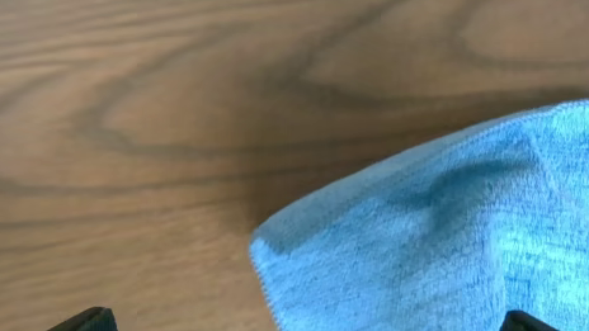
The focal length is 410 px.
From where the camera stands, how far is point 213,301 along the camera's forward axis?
200 millimetres

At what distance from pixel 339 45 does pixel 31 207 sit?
0.18 metres

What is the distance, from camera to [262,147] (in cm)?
21.7

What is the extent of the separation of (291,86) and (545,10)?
0.479 feet

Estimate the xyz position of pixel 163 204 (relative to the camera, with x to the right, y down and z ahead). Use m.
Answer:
(-0.068, 0.020, 0.213)

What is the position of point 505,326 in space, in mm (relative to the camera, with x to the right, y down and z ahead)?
(47, 36, 88)

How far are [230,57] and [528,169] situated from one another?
0.16m

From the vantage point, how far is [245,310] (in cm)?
19.8

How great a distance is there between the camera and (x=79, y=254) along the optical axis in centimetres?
20.9

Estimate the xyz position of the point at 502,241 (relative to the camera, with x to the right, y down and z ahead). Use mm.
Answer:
(96, 35, 187)

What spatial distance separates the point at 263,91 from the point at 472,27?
0.12 m

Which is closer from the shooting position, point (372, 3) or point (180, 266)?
point (180, 266)

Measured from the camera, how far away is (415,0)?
0.23m

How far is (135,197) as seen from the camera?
0.704 ft

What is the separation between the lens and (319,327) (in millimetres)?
191

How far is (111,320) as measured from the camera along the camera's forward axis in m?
0.10

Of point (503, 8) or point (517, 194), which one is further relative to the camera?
point (503, 8)

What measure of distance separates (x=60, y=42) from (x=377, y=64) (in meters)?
0.18

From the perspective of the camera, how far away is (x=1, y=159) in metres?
0.22

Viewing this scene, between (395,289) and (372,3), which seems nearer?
(395,289)

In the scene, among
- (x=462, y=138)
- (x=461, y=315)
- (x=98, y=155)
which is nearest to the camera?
(x=461, y=315)

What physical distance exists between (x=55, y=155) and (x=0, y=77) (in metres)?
0.06

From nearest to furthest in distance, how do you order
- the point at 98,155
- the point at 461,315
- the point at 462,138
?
the point at 461,315 < the point at 462,138 < the point at 98,155
